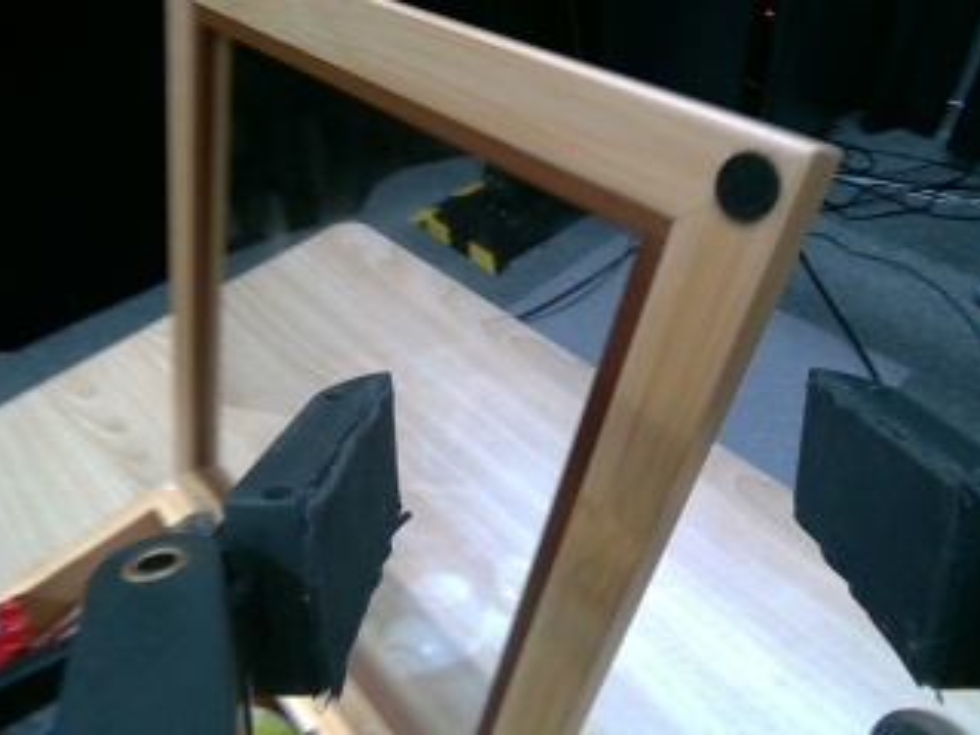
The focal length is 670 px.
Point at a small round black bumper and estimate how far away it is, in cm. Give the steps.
Position in the image: (748, 185)
Edges: (748, 154), (748, 222)
Apparent size = 222 − 154 = 68 px
True size ≈ 1.0 cm
Distance from the camera = focal length × true size / apparent size = 670 × 1.0 / 68 = 9.9 cm
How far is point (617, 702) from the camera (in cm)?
30.5
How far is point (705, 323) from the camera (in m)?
0.115
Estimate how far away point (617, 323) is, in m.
0.127
